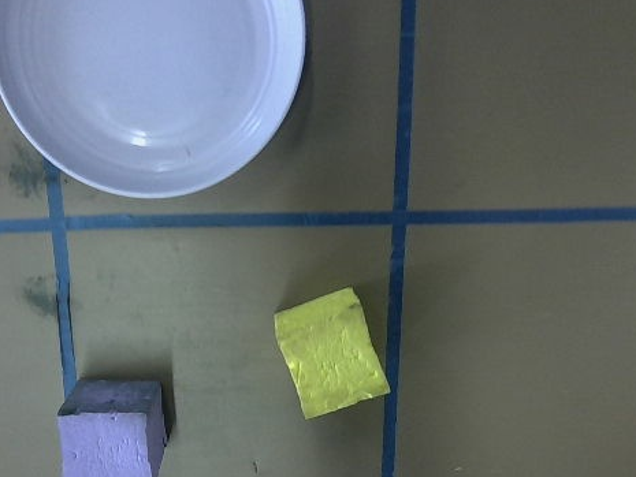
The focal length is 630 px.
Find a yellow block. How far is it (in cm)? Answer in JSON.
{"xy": [323, 335], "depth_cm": 40.5}
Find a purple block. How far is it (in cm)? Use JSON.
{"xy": [110, 420], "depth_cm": 41.8}
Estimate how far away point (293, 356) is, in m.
0.41
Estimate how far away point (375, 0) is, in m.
0.41
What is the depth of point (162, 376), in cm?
47.3
